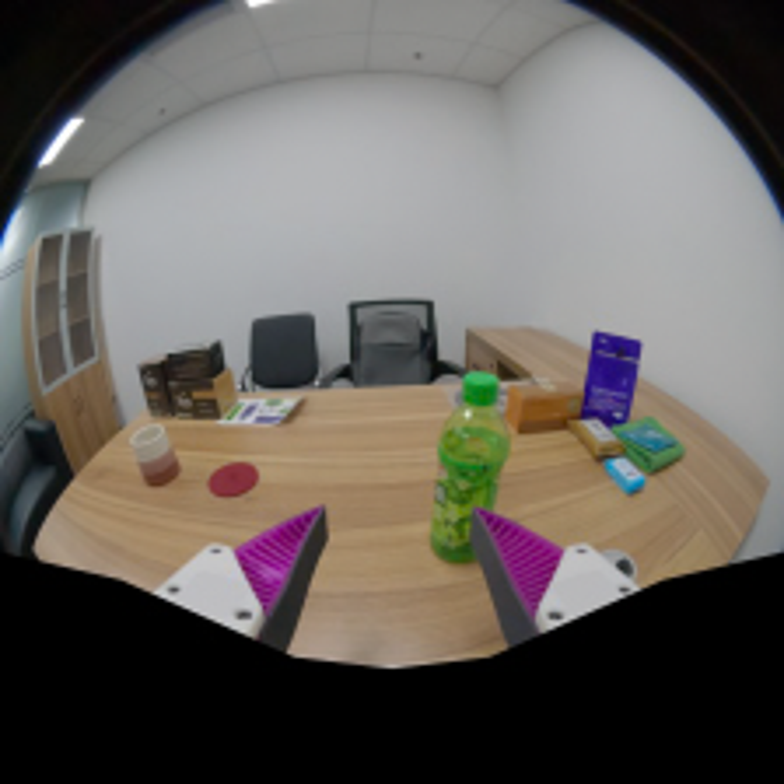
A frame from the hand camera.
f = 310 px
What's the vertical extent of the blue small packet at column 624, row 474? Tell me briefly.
Its top is 0.026 meters up.
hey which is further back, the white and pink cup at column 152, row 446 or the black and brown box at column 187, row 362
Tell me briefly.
The black and brown box sits farther back.
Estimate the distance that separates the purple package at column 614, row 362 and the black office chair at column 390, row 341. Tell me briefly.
The distance is about 0.935 meters.
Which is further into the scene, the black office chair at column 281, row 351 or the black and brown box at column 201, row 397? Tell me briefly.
The black office chair is farther.
